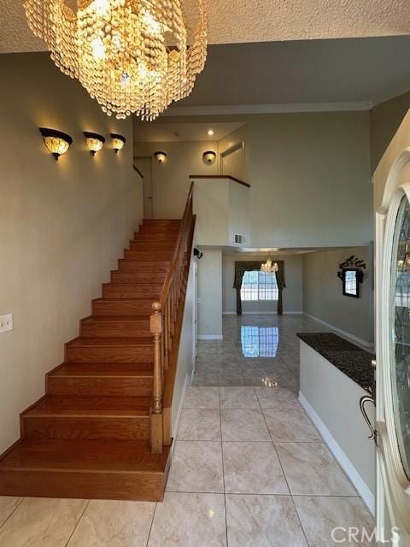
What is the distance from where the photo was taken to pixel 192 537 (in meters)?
1.58

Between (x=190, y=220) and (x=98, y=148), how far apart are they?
183 cm

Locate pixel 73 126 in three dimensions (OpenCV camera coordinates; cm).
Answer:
(-158, -176, 319)

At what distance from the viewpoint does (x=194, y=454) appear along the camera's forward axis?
2.29 metres

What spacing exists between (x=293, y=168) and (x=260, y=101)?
161cm

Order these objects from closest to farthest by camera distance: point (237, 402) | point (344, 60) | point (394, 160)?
1. point (394, 160)
2. point (237, 402)
3. point (344, 60)

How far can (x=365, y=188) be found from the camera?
235 inches

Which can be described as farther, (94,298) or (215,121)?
(215,121)

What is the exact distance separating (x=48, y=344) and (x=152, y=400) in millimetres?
1250

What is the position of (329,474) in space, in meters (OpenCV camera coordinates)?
(0.97, 1.56, 2.06)

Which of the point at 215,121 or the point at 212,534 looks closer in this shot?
the point at 212,534

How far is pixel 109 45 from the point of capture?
1.29m

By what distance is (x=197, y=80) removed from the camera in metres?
5.14

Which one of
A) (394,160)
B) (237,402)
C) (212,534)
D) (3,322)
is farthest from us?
(237,402)

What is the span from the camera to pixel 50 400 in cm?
248

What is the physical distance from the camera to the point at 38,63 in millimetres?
2521

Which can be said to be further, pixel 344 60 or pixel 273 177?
pixel 273 177

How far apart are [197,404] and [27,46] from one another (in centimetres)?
344

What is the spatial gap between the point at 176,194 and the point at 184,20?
6050mm

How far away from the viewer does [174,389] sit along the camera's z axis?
2.51 meters

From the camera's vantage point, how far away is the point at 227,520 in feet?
5.52

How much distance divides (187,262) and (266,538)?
3220mm

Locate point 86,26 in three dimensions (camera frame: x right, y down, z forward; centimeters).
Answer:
(-57, -119, 128)
